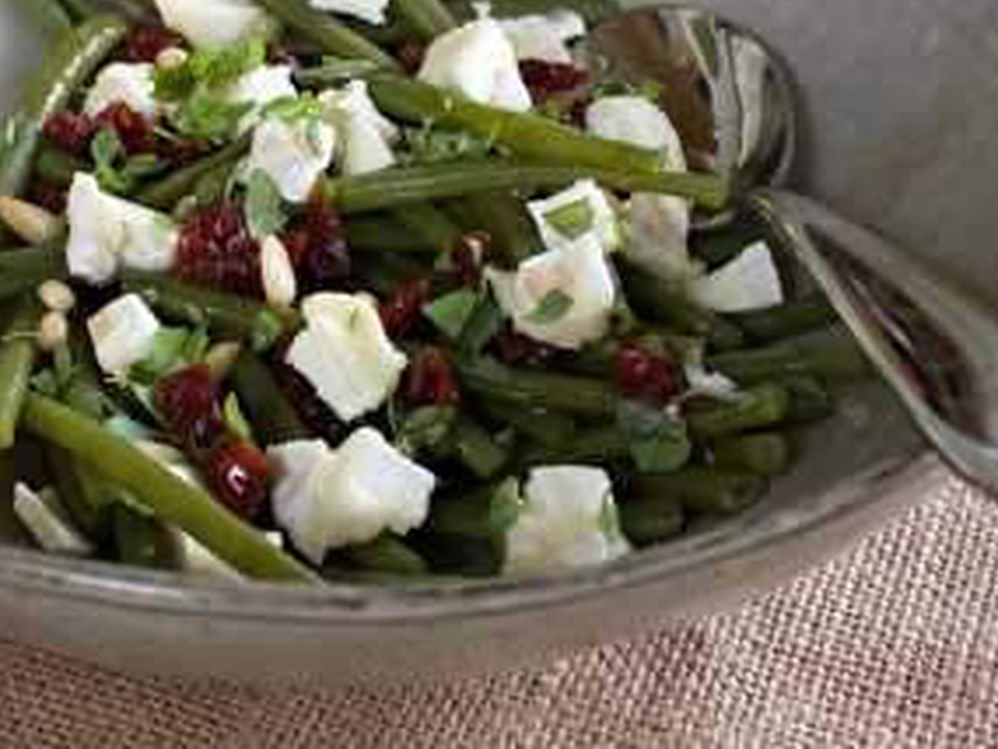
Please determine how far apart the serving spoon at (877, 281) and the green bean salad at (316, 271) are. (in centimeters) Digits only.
11.8
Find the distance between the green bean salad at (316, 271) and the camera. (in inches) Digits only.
25.3
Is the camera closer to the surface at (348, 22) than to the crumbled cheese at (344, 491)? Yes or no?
No
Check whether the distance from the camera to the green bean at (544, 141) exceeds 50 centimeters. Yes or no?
Yes
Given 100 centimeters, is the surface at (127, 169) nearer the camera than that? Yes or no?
Yes
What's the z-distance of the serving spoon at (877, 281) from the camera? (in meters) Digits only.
0.579
